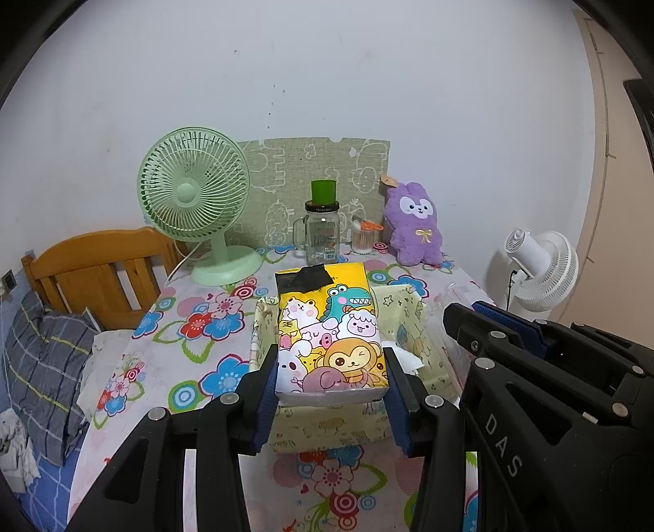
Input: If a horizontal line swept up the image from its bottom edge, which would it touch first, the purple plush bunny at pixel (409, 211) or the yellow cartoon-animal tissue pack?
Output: the yellow cartoon-animal tissue pack
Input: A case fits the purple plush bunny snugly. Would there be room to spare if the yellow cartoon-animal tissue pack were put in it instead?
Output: yes
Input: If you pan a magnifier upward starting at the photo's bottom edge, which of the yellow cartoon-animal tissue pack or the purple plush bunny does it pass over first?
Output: the yellow cartoon-animal tissue pack
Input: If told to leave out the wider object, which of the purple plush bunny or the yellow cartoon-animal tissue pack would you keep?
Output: the yellow cartoon-animal tissue pack
